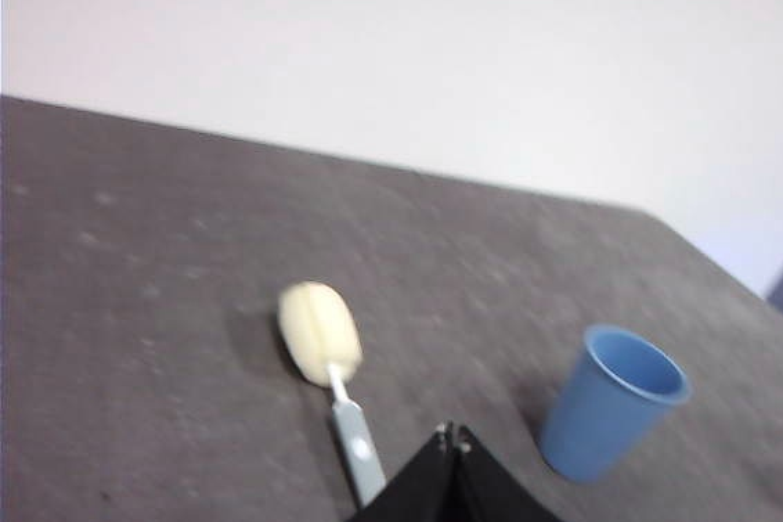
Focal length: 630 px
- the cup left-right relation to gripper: Right.
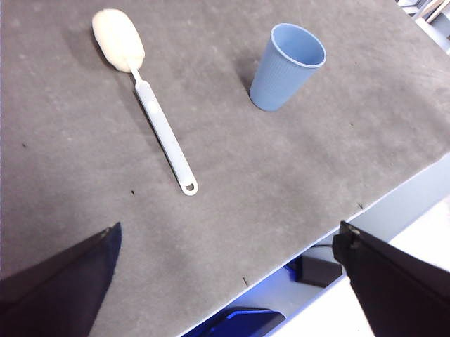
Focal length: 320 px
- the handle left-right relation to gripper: Left.
